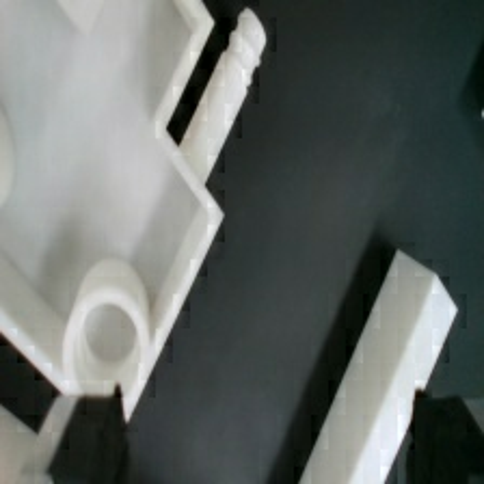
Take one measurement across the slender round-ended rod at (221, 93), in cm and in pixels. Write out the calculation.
Physical size ~ 1.6 cm
Edges: (206, 86), (241, 102)
Size in the image = sqrt((241 - 206)**2 + (102 - 86)**2) = 38 px
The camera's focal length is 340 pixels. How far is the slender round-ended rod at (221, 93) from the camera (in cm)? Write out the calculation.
Depth = focal length * physical size / size in the image = 340 * 1.6 / 38 = 14.3 cm
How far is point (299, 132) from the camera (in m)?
0.18
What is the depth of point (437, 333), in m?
0.18
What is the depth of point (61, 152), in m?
0.15
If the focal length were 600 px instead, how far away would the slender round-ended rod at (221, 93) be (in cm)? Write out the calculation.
Depth = focal length * physical size / size in the image = 600 * 1.6 / 38 = 25.3 cm
